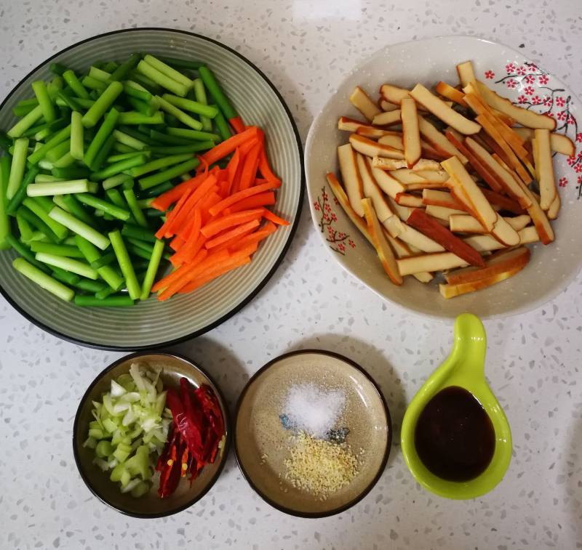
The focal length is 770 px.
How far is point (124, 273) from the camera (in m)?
0.546
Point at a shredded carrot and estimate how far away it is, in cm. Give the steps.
Pixel: (219, 213)
Endpoints: (162, 300), (262, 131)
Size in the image = √((262 − 162)² + (300 − 131)²) = 196 px
Physical size ≈ 13.8 cm
Depth = focal length × physical size ÷ size in the image = 770 × 13.8 ÷ 196 = 54.2 cm
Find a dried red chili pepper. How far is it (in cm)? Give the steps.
Pixel: (189, 434)
Endpoints: (170, 494), (204, 385)
Size in the image = √((204 − 170)² + (494 − 385)²) = 114 px
Physical size ≈ 7.8 cm
Depth = focal length × physical size ÷ size in the image = 770 × 7.8 ÷ 114 = 52.7 cm
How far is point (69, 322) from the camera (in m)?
0.548
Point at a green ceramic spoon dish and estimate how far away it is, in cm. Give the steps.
Pixel: (474, 383)
Endpoints: (455, 498), (467, 313)
Size in the image = √((467 − 455)² + (498 − 313)²) = 185 px
Physical size ≈ 12.1 cm
Depth = focal length × physical size ÷ size in the image = 770 × 12.1 ÷ 185 = 50.4 cm
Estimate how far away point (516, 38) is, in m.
0.589
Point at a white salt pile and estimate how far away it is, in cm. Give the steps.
Pixel: (313, 409)
Endpoints: (283, 407), (343, 410)
Size in the image = √((343 − 283)² + (410 − 407)²) = 60 px
Physical size ≈ 4.1 cm
Depth = focal length × physical size ÷ size in the image = 770 × 4.1 ÷ 60 = 52.6 cm
